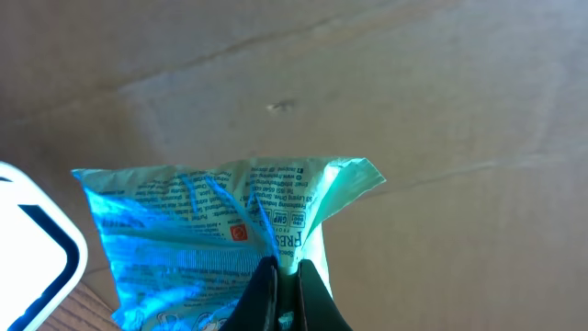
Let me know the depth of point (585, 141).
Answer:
Maybe 24.0 centimetres.
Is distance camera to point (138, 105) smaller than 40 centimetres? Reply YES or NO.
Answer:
YES
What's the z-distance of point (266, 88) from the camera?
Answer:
Close to 20.3 centimetres.
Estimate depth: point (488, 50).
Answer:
Depth: 19.9 centimetres.
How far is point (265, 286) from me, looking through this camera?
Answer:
Somewhere near 7.3 centimetres.
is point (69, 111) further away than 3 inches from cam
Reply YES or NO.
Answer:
YES
